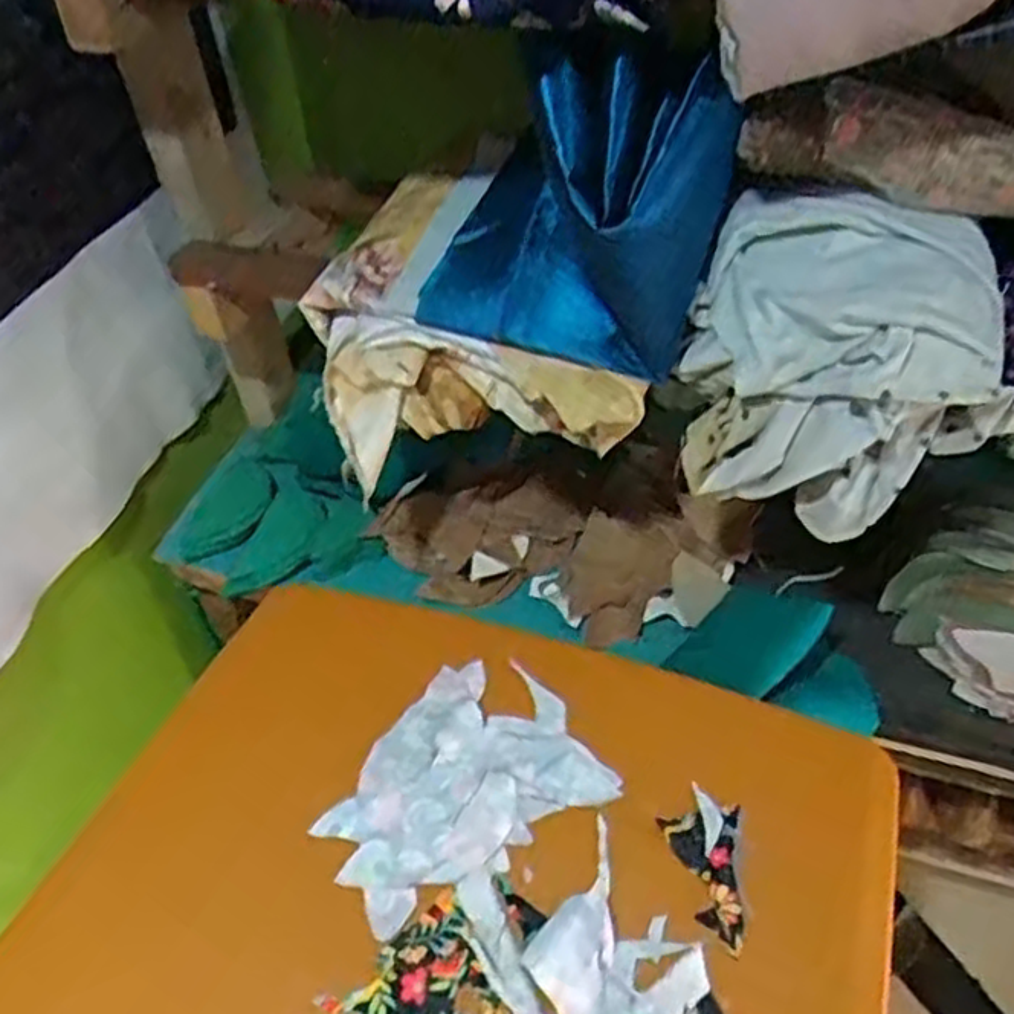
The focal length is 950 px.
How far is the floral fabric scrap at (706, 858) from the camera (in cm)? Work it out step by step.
Edge pixels: (693, 784), (737, 954)
Physical span ≈ 10.4 cm
Span in pixels = √((737 - 693)² + (954 - 784)²) = 176 px
Distance = focal length · physical span / span in pixels = 950 · 10.4 / 176 = 56.1 cm
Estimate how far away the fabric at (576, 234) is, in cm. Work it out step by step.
Edge pixels: (636, 50), (540, 354)
Physical span ≈ 20.4 cm
Span in pixels = √((636 - 540)² + (354 - 50)²) = 319 px
Distance = focal length · physical span / span in pixels = 950 · 20.4 / 319 = 60.8 cm
